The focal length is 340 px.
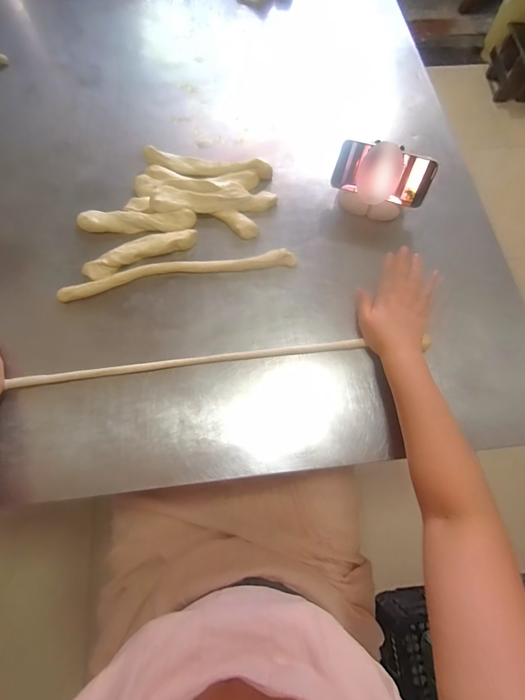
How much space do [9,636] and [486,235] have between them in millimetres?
1560

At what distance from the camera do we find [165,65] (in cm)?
72.8

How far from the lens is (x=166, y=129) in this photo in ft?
2.153

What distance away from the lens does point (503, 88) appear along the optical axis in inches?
66.12

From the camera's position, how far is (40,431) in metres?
0.473

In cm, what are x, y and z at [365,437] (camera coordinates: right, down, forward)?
(14.4, 12.3, 47.1)

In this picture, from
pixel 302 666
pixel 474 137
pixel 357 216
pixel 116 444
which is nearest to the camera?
pixel 302 666

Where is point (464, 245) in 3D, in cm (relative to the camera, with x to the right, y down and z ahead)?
(33.6, -17.5, 56.0)

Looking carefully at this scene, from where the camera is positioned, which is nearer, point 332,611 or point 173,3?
point 332,611

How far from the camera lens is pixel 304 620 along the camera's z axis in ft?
0.955

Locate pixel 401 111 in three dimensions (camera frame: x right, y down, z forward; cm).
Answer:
(28.9, -49.5, 69.7)

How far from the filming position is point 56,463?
1.492ft

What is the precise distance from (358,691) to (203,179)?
664 millimetres

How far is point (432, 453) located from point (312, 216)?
416 mm

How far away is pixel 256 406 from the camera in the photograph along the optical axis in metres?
0.482

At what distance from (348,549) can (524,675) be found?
329mm

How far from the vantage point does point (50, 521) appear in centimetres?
113.4

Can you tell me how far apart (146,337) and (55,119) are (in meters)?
0.485

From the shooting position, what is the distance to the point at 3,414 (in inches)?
18.86

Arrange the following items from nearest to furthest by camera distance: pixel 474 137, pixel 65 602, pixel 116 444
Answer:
pixel 116 444
pixel 65 602
pixel 474 137

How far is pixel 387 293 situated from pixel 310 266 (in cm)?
12.8

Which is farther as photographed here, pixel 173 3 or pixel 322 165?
pixel 173 3

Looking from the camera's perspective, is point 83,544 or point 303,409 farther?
point 83,544
